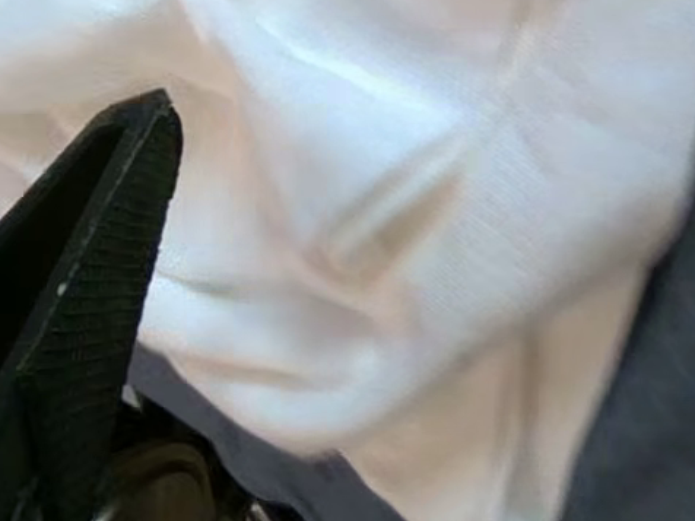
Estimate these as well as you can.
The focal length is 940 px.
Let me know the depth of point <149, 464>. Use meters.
The camera is 0.548 meters from point <149, 464>.

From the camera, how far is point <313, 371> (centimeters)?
The camera is 16.9 centimeters from point <313, 371>.

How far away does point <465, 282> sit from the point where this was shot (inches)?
Depth: 5.6 inches.

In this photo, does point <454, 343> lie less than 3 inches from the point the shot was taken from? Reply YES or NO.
NO.

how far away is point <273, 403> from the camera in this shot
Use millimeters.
Its depth is about 175 millimeters.

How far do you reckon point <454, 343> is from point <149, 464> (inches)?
Somewhere around 17.0 inches.

